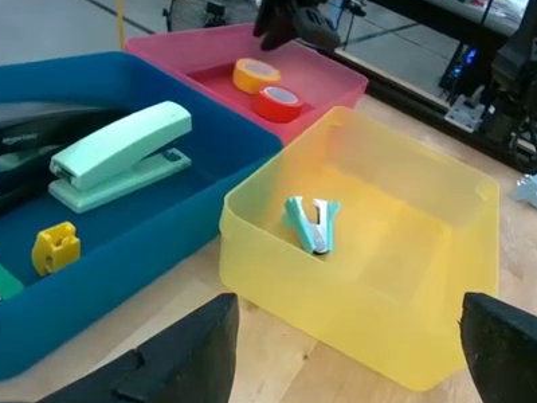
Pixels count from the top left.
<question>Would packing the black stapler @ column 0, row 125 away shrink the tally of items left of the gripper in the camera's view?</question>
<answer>yes</answer>
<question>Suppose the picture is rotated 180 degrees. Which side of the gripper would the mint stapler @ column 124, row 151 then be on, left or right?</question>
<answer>right</answer>
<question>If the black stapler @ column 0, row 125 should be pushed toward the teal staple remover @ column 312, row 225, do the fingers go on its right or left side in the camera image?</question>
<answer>left</answer>
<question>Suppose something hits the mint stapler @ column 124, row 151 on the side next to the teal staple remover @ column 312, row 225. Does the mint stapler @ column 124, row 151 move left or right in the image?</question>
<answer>left</answer>
